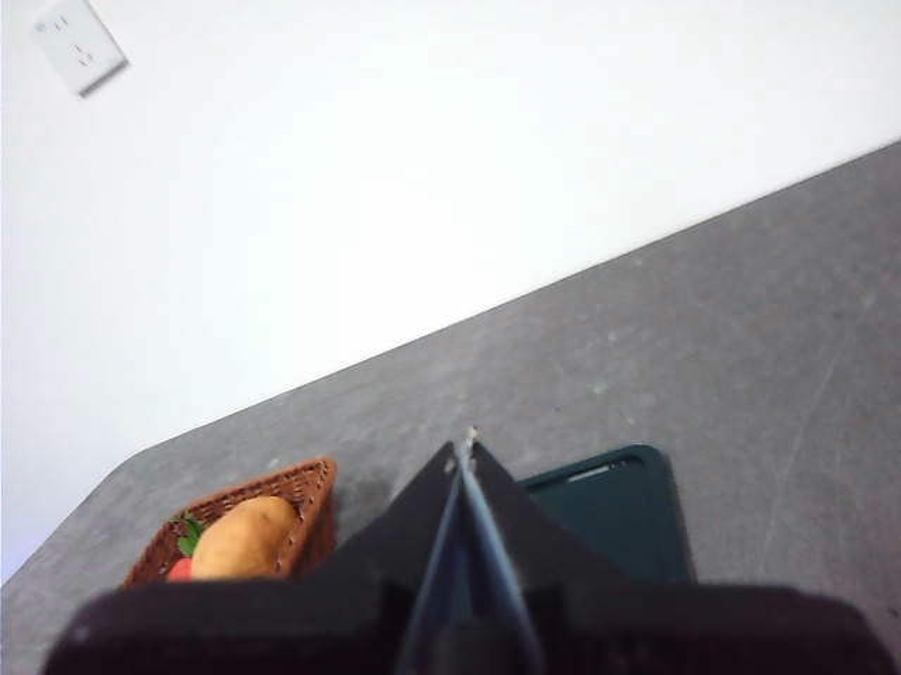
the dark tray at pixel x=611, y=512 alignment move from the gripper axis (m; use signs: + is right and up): (0.10, -0.19)
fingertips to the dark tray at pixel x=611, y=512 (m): 0.31
